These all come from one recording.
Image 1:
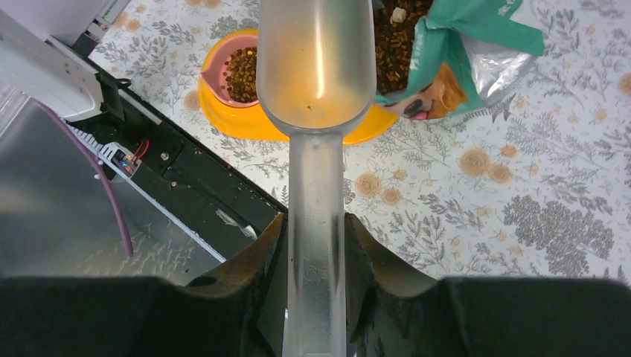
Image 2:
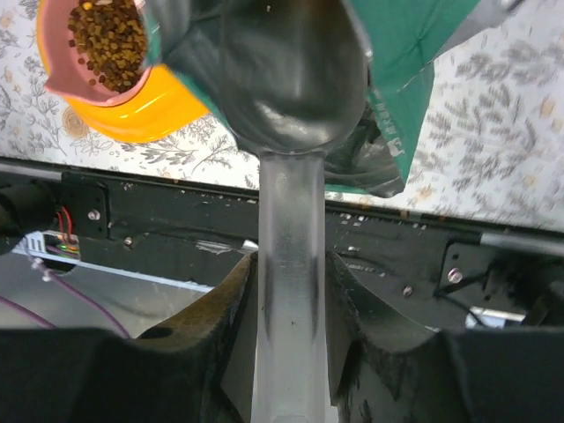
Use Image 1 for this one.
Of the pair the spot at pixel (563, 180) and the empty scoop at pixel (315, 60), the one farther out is the spot at pixel (563, 180).
